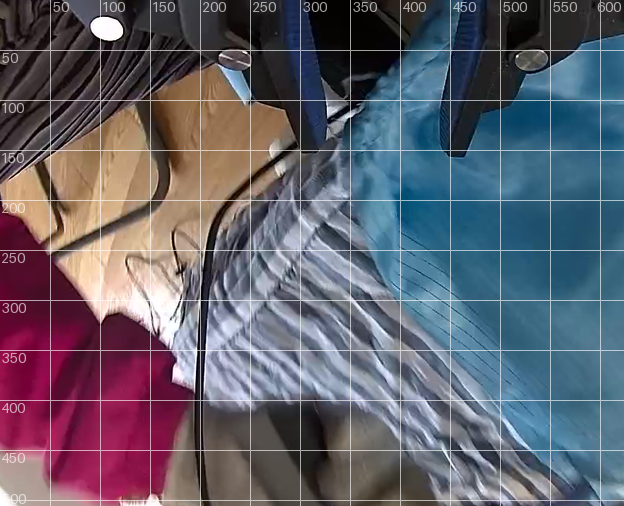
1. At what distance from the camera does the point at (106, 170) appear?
Its depth is about 32.3 inches.
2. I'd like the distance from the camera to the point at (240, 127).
It's 23.4 inches away.
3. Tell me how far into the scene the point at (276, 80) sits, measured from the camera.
3.4 inches.
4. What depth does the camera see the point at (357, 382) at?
10.9 inches.
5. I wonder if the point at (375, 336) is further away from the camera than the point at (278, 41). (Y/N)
Y
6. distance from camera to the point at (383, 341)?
About 9.8 inches from the camera.
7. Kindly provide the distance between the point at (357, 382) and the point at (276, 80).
Straight line: 9.0 inches.
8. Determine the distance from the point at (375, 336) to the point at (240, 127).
The distance is about 17.2 inches.
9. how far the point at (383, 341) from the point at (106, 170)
30.5 inches
